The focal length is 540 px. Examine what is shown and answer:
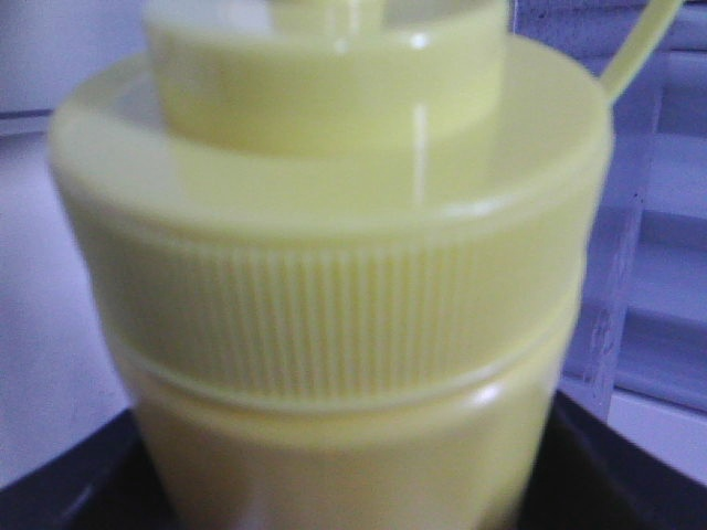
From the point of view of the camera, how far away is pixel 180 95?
0.217 ft

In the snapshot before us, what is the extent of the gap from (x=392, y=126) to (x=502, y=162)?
1.4 cm

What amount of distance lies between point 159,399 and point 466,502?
38 millimetres

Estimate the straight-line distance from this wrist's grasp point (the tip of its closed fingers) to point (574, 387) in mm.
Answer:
552

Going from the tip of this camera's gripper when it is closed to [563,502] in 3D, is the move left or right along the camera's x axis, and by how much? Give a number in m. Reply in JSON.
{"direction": "right", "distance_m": 0.025}

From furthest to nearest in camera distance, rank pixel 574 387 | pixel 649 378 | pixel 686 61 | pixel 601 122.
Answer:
pixel 649 378 → pixel 686 61 → pixel 574 387 → pixel 601 122

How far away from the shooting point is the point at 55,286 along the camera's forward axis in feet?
0.670

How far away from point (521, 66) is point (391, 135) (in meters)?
0.081

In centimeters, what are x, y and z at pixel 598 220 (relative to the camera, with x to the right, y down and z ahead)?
(24.7, -3.2, 54.5)

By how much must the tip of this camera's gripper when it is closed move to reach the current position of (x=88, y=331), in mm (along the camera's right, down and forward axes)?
(-107, 0, 102)

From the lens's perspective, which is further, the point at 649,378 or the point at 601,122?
the point at 649,378

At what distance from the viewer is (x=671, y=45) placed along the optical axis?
764mm

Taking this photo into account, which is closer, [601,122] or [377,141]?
[377,141]

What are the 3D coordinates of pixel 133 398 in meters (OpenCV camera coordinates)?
(-0.026, 0.018, 0.067)

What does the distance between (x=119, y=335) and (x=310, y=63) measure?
1.48 inches

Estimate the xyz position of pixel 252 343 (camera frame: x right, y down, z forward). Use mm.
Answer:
(-9, 9, 52)

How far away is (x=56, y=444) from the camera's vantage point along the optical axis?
216mm

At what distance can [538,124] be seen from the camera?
87 millimetres

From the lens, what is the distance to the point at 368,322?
0.051 meters

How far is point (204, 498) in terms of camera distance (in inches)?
2.56

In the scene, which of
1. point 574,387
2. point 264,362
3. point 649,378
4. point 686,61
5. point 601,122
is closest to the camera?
point 264,362

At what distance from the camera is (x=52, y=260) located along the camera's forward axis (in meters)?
0.202

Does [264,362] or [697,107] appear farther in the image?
[697,107]

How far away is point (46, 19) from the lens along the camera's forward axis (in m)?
0.153

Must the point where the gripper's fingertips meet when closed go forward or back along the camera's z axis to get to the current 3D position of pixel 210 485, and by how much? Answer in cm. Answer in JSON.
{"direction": "back", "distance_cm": 5.3}
